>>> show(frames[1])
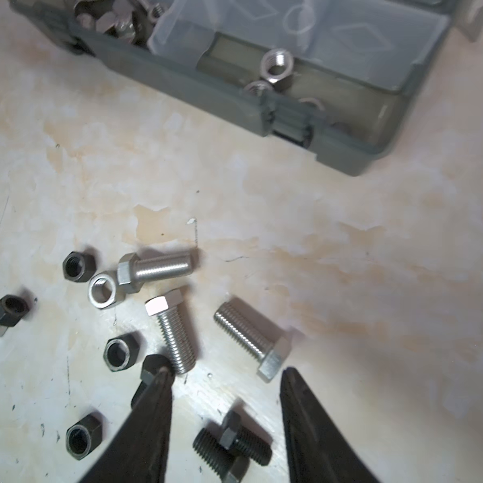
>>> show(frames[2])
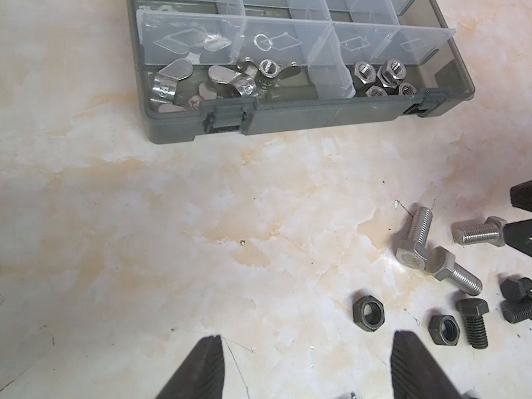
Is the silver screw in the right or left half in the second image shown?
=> right
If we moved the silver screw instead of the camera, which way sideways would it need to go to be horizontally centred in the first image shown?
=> right
